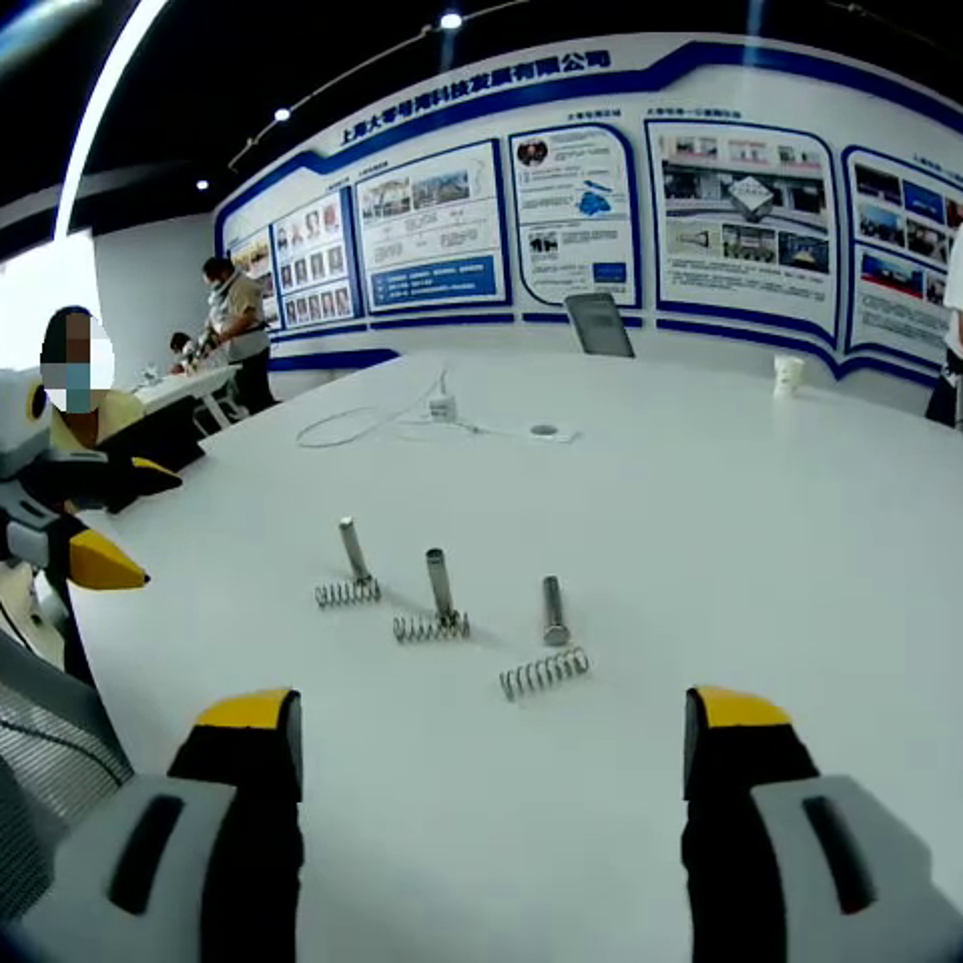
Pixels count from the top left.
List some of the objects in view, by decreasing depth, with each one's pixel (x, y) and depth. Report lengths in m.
1. gray mesh chair: [600, 330]; 1.387 m
2. white paper cup: [789, 370]; 0.687 m
3. white charger: [442, 406]; 0.634 m
4. metal spring: [366, 590]; 0.318 m
5. metal spring: [422, 628]; 0.275 m
6. metal pin: [434, 558]; 0.258 m
7. metal spring: [542, 675]; 0.239 m

